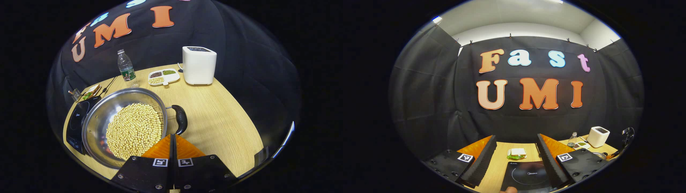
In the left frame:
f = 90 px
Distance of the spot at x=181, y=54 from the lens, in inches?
23.8 in

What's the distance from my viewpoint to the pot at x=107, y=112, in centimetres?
24.2 cm

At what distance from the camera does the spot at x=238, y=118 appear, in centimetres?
20.2 cm

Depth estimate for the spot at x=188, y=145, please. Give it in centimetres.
9.9 cm

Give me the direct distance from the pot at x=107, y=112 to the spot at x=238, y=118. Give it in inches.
17.4 in

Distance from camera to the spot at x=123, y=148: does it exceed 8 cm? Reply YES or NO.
YES

